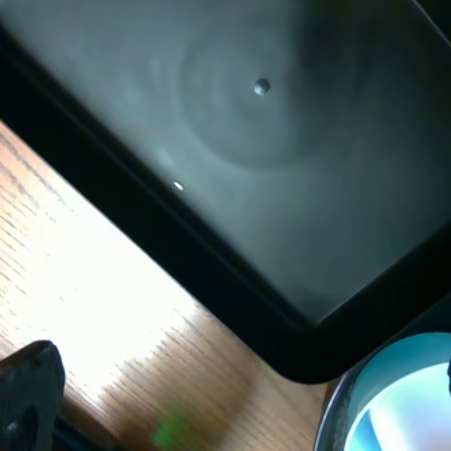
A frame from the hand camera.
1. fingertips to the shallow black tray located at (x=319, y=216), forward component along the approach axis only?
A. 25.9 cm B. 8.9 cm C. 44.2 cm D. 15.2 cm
D
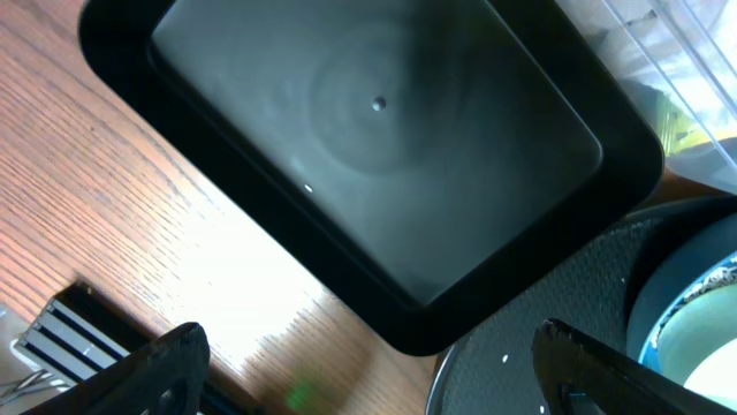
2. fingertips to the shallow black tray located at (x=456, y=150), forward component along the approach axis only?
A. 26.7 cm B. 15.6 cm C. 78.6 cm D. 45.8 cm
B
